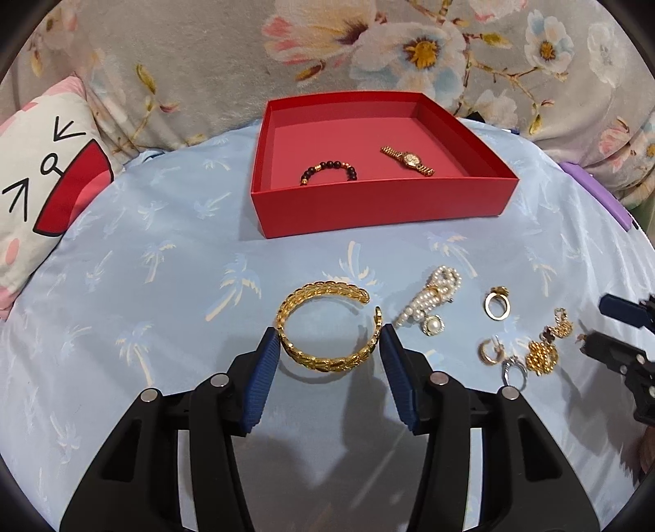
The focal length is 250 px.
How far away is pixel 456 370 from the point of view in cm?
12.4

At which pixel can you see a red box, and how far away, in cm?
(381,205), 19.0 cm

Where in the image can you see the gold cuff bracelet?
[328,327]

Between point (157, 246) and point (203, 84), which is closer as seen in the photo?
point (157, 246)

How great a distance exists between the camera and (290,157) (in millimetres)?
282

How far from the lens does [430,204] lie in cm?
19.5

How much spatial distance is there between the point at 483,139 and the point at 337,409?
0.432 meters

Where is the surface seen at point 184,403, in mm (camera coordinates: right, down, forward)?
(-50, 49, 69)

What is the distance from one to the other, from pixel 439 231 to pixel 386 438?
16.9 centimetres

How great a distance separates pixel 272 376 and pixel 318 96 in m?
0.361

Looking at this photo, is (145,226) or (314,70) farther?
(314,70)

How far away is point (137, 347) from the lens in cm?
13.2

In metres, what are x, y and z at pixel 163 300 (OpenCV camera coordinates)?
(-0.124, 0.027, 0.161)

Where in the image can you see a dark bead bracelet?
(328,171)

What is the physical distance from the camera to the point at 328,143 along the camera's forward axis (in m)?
0.299

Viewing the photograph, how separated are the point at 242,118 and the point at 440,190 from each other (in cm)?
37.4

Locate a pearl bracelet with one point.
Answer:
(430, 303)

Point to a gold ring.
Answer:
[498, 305]

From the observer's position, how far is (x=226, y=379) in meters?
0.075

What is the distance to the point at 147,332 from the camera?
0.464ft

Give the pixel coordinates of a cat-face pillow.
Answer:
(45, 184)

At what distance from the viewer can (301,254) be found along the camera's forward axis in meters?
0.191
